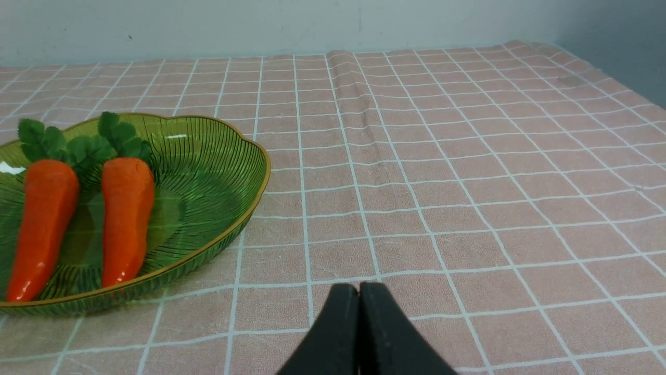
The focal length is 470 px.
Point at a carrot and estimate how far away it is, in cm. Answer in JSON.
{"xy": [128, 178], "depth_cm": 36.5}
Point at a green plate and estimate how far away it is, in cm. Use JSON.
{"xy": [211, 165], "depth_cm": 43.4}
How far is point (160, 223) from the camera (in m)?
0.38
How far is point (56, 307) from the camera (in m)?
0.26
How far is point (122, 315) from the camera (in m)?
0.30
